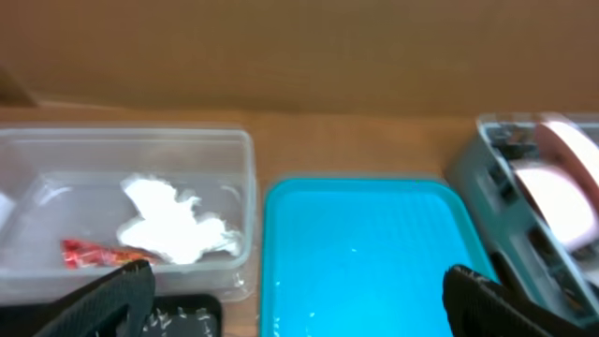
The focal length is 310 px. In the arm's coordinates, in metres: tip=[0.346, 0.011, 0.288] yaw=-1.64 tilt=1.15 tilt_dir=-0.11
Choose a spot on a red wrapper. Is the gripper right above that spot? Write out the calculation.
Red wrapper: pixel (84, 254)
Spot straight below the gripper: below the picture
Offset right in the picture ≈ -0.231 m
Offset up in the picture ≈ 0.114 m
Picture right, in the arm's axes = (cos(yaw), sin(yaw)) = (cos(-1.64), sin(-1.64)) = (-0.069, -0.998)
Picture up, in the arm's axes = (-sin(yaw), cos(yaw)) = (0.998, -0.069)
Move = offset right × picture right + offset up × picture up = -0.231 × (-0.069, -0.998) + 0.114 × (0.998, -0.069) = (0.130, 0.223) m
Goal = tip + move = (0.346, 0.011) + (0.130, 0.223) = (0.476, 0.234) m
Length of the move = √(0.130² + 0.223²) = 0.258 m
Lined up (within 0.02 m)? 0.258 ≥ 0.02, so no
